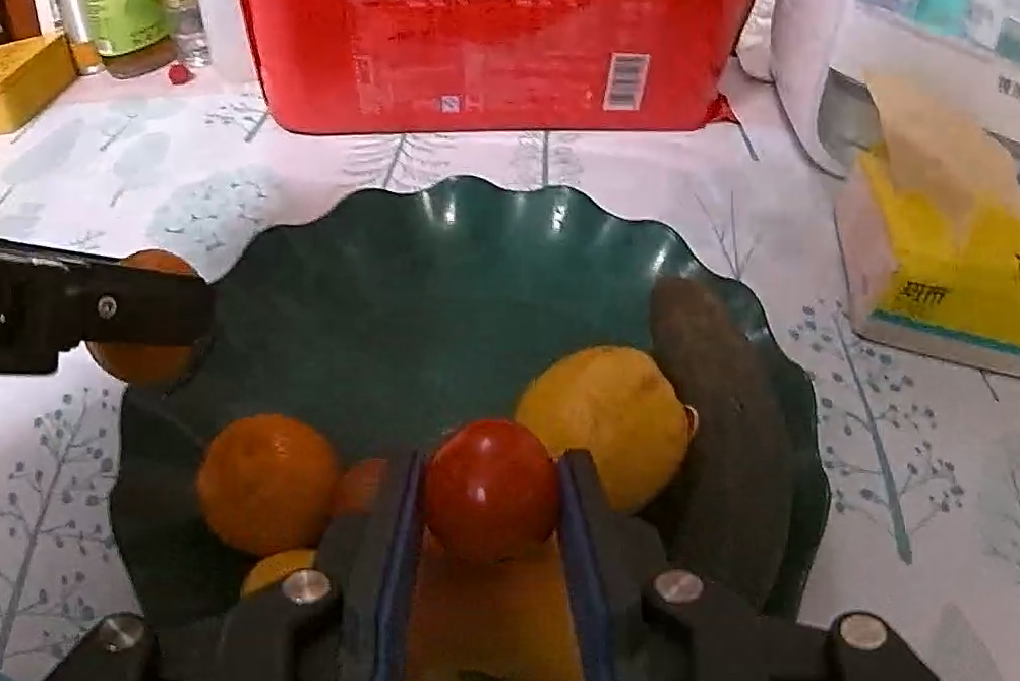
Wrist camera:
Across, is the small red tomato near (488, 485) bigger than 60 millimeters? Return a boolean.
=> False
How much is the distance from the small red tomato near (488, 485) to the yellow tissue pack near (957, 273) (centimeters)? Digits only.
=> 24
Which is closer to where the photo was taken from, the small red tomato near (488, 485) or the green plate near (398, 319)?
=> small red tomato
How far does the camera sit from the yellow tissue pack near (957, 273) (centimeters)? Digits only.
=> 21
